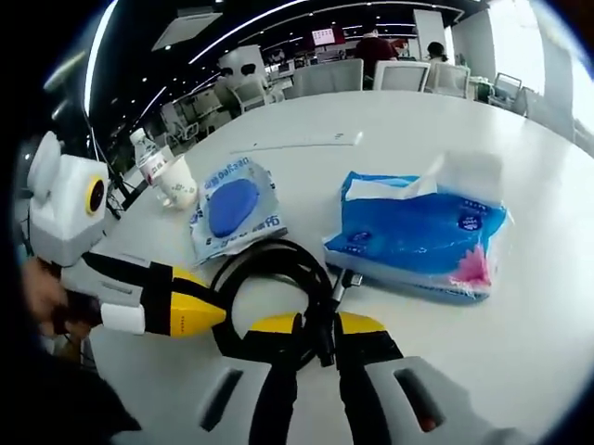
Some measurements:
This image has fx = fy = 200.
Camera-to-point at (268,151) range? (in centimeters)
37.8 centimetres
Estimate how far from the lens the point at (197,362) is. (in centimeters)
12.0 centimetres
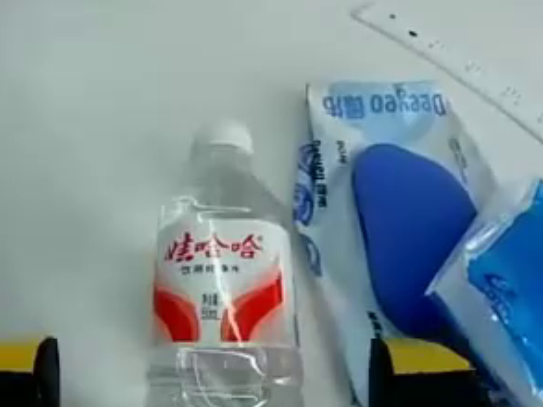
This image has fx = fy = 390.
Camera-to-point at (371,263) range? (in centimeters)
19.5 centimetres
Estimate how far from the lens the point at (12,106) is. (in centimeters)
24.9 centimetres
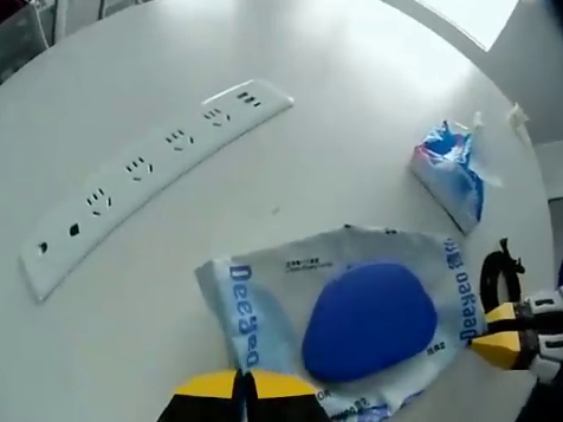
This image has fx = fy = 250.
Camera-to-point at (212,76) range? (in centimeters)
26.0 centimetres
Estimate how far from the lens the point at (78,219) is. (in centimeters)
16.4 centimetres
